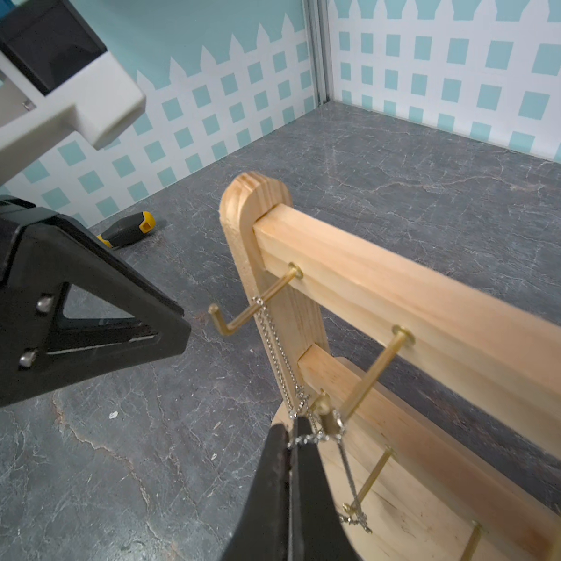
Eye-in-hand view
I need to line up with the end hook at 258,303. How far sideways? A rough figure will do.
left 1 cm

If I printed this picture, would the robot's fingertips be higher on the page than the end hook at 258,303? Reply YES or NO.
NO

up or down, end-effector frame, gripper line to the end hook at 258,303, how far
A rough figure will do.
up 3 cm

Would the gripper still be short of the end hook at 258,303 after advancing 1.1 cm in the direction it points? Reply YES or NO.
YES

